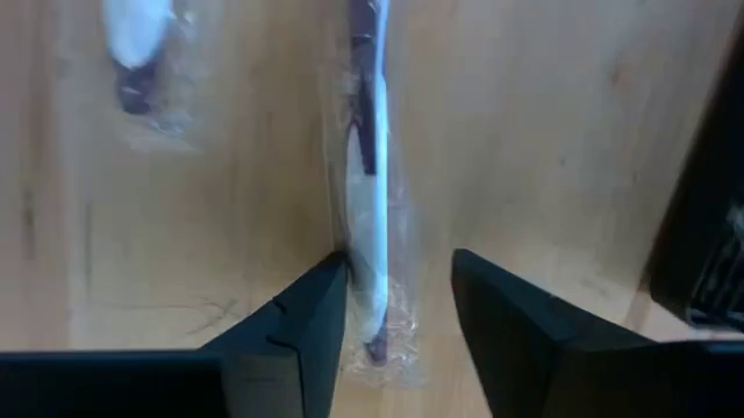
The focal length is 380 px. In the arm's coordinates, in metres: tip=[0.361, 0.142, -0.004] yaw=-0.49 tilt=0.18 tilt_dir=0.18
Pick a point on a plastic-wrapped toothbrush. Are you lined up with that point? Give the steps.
Plastic-wrapped toothbrush: pixel (365, 151)
Going straight down, the gripper lands at: (405, 266)
Error right in the image ~ -0.013 m
Error up in the image ~ 0.034 m
Image right, in the arm's axes = (cos(yaw), sin(yaw)) = (cos(-0.49), sin(-0.49)) = (0.882, -0.471)
Image up, in the arm's axes = (-sin(yaw), cos(yaw)) = (0.471, 0.882)
Move = error right * image right + error up * image up = -0.013 * (0.882, -0.471) + 0.034 * (0.471, 0.882) = (0.005, 0.036) m
Target = tip + move = (0.361, 0.142) + (0.005, 0.036) = (0.366, 0.178) m
Distance to move = sqrt(0.005**2 + 0.036**2) = 0.036 m
Lined up (within 0.02 m)? 0.036 >= 0.02, so no
